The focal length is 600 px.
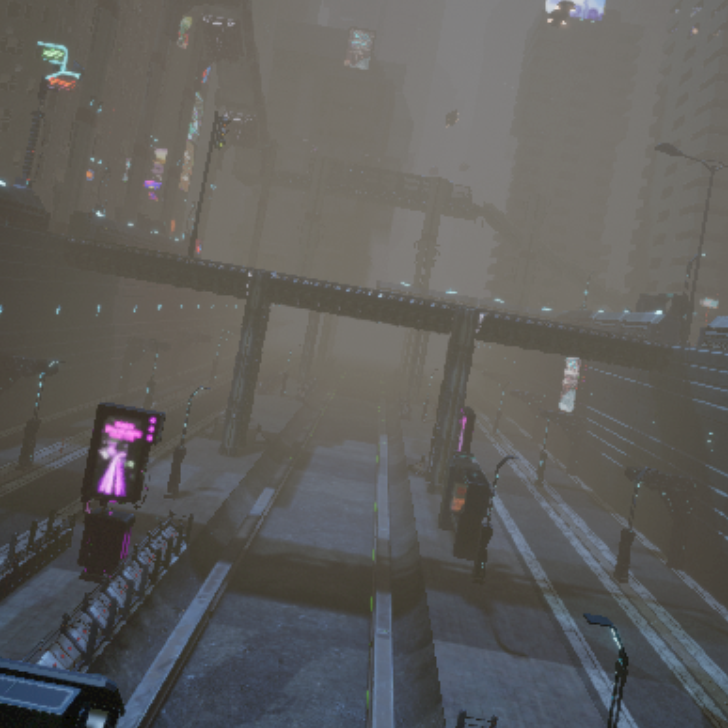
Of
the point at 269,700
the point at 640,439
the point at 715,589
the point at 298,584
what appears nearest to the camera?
the point at 269,700

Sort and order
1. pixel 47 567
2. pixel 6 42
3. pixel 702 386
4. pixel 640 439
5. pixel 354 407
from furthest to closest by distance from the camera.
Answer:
pixel 354 407 → pixel 6 42 → pixel 640 439 → pixel 702 386 → pixel 47 567

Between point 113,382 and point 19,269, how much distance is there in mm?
18370

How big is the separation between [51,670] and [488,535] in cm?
2020

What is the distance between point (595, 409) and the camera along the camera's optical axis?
49828 millimetres

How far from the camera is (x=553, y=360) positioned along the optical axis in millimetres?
62338

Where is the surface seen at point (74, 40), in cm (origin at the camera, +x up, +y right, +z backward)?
(2972, -2652, -5201)

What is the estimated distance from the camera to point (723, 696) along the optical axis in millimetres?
22311

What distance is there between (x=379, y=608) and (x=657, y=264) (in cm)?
6427

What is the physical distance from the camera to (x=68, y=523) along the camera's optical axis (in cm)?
2645

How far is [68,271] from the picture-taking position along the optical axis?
130 feet

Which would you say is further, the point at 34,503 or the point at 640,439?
the point at 640,439

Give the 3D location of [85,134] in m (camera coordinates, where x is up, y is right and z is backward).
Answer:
(18.05, -21.70, -45.31)

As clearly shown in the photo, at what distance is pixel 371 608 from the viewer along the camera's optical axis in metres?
26.0

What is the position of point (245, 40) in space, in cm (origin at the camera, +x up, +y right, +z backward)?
(3482, -1271, -6065)

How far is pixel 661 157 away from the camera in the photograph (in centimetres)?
7545

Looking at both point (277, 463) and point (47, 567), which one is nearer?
point (47, 567)

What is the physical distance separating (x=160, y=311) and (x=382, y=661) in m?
44.6

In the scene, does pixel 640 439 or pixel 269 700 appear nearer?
pixel 269 700

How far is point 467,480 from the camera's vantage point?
1160 inches

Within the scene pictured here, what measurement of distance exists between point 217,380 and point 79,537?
41522mm

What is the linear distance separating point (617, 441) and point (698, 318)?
106ft

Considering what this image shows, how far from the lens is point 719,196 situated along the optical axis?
212 ft
